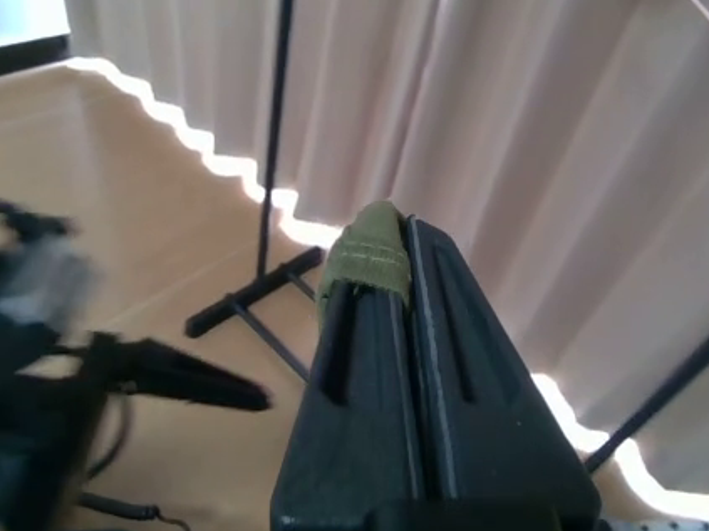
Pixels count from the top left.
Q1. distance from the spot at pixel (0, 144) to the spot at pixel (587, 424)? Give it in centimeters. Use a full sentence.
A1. The distance from the spot at pixel (0, 144) to the spot at pixel (587, 424) is 161.9 cm.

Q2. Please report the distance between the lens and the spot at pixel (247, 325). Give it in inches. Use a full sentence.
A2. The range from the camera to the spot at pixel (247, 325) is 46.5 in.

